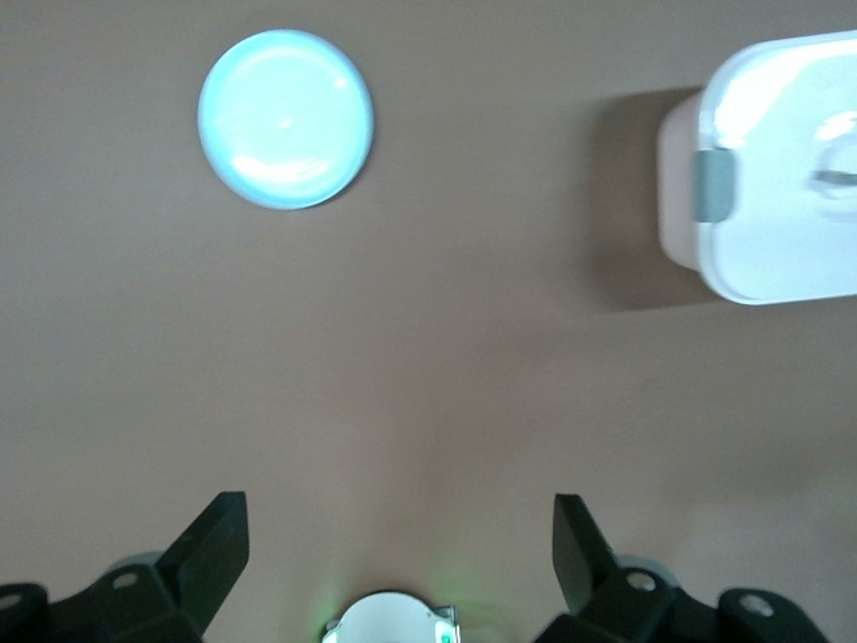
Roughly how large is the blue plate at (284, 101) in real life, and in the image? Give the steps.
True size ≈ 19.2 cm
Edges: (208, 158), (362, 81)
Size in pixels = sqrt((362 - 208)^2 + (158 - 81)^2) = 172 px
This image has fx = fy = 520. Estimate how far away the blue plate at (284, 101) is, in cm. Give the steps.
Distance = focal length * true size / size in pixels = 520 * 19.2 / 172 = 58.0 cm
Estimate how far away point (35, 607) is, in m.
0.10
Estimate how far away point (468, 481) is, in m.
0.70
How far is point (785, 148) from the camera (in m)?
0.47
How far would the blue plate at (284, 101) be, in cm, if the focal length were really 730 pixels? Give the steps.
Distance = focal length * true size / size in pixels = 730 * 19.2 / 172 = 81.5 cm
